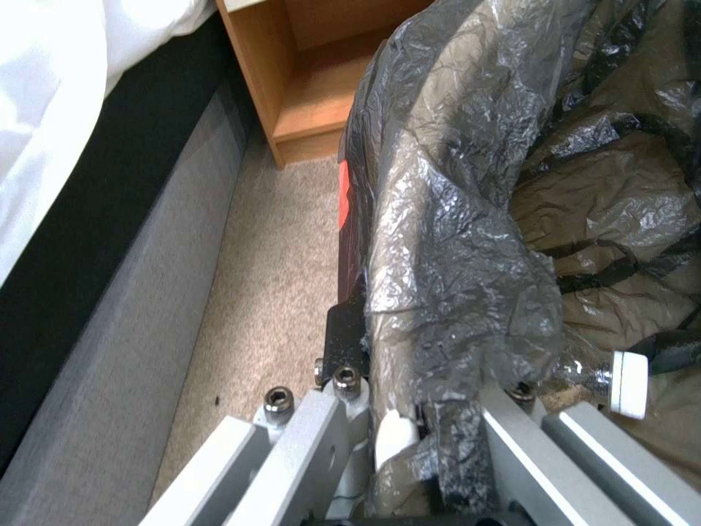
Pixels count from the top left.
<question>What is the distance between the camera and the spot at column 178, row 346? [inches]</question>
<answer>23.2 in.</answer>
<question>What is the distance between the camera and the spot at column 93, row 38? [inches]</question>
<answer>13.9 in.</answer>
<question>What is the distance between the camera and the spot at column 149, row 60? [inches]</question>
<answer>20.7 in.</answer>
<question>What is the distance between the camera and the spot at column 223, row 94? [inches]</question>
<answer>31.8 in.</answer>
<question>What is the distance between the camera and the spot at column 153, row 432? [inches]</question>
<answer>20.7 in.</answer>
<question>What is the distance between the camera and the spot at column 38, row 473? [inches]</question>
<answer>14.7 in.</answer>
